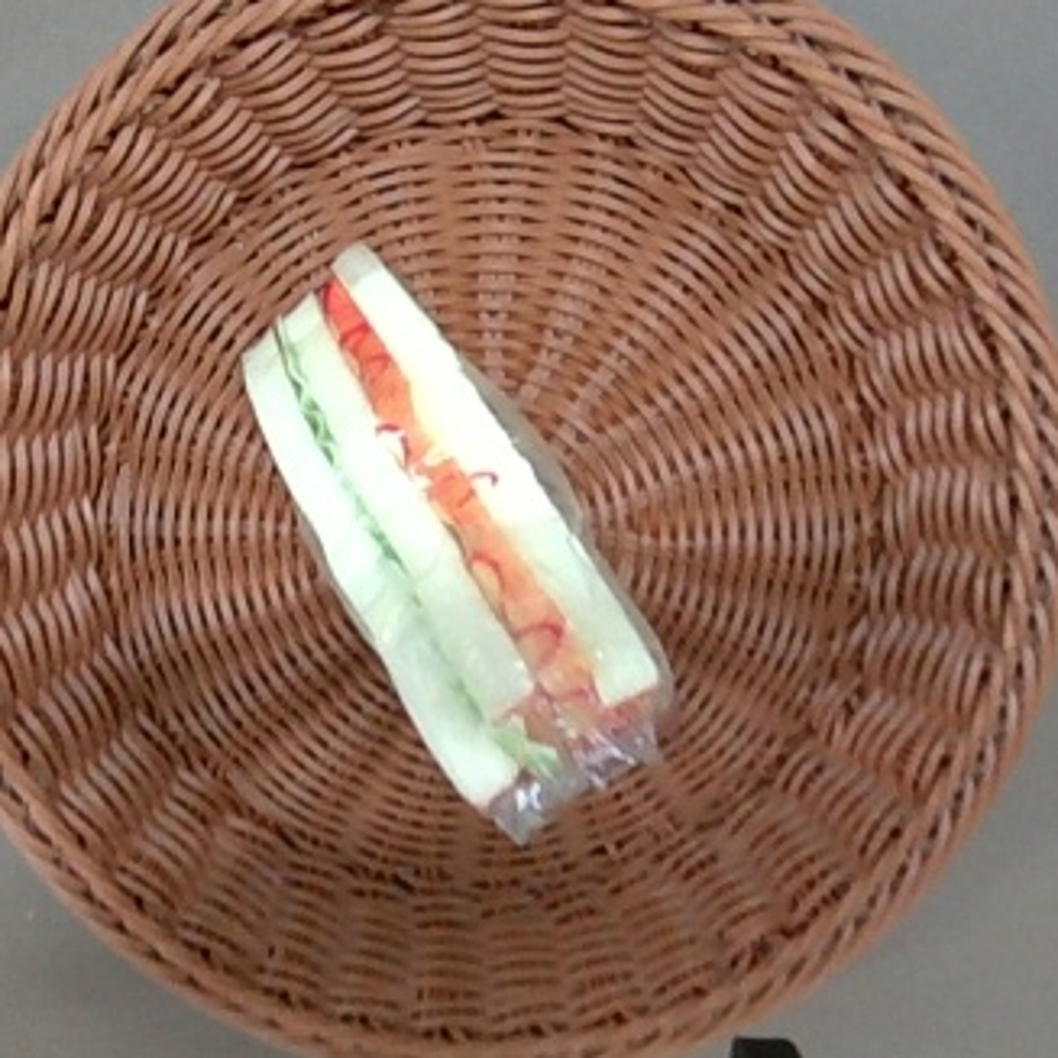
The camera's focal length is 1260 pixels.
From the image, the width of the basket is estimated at 0.290 metres.
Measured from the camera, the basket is 0.327 metres away.
